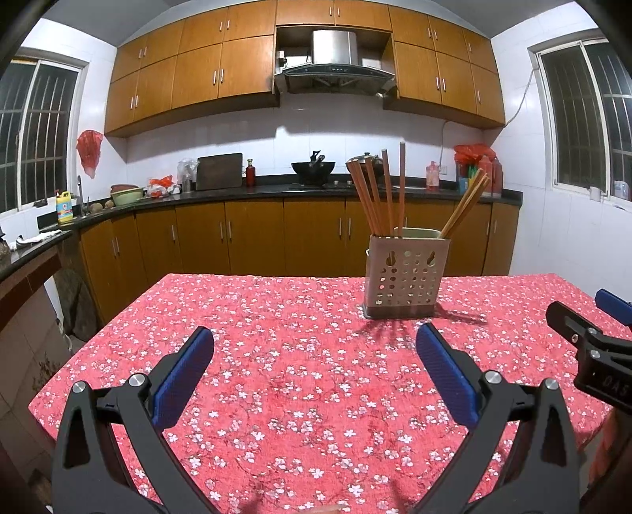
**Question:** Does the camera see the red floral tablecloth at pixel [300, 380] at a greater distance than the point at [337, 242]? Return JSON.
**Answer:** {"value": false}

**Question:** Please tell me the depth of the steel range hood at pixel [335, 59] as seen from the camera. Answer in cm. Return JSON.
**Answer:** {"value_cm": 139}

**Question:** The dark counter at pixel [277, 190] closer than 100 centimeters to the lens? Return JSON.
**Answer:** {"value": false}

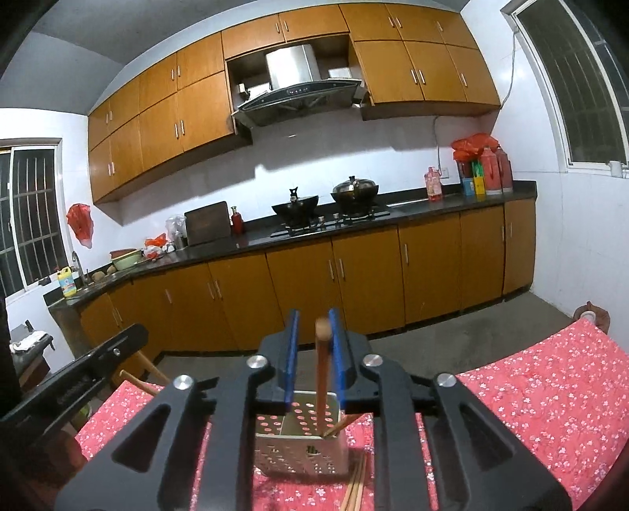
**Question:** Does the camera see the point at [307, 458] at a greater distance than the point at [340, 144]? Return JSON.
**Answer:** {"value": false}

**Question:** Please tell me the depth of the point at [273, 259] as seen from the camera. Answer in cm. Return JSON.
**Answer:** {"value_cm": 136}

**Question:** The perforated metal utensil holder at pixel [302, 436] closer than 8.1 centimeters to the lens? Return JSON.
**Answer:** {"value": false}

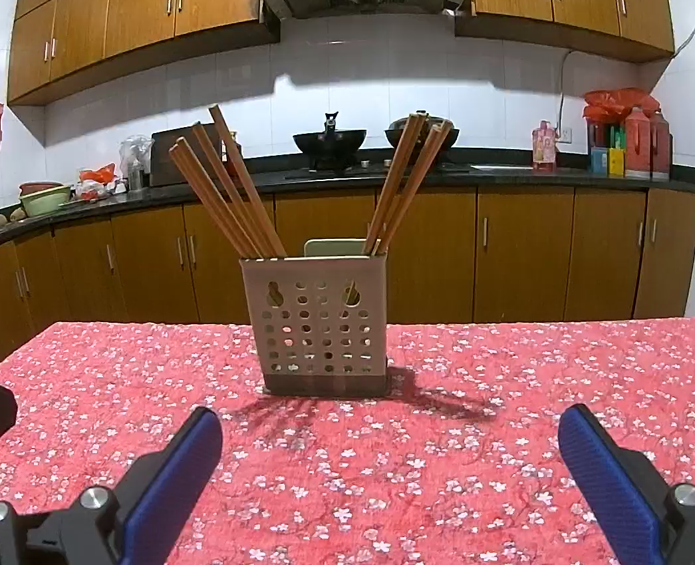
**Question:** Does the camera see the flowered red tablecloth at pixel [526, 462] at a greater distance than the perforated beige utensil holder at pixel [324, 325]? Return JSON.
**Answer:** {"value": false}

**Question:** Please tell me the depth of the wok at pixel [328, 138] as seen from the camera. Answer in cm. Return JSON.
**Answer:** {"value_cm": 158}

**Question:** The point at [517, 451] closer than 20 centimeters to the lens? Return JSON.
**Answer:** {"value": false}

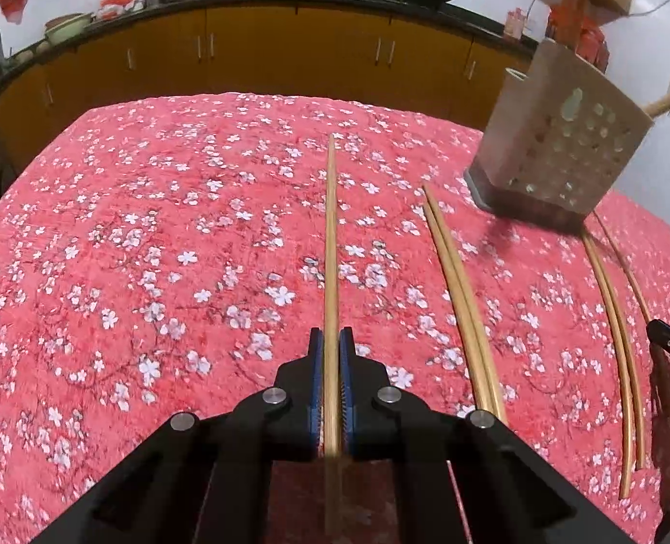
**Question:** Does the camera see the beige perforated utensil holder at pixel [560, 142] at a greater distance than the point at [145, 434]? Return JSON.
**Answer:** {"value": true}

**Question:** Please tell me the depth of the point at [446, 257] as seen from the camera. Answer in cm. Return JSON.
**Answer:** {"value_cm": 17}

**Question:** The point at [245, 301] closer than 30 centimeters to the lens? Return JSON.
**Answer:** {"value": true}

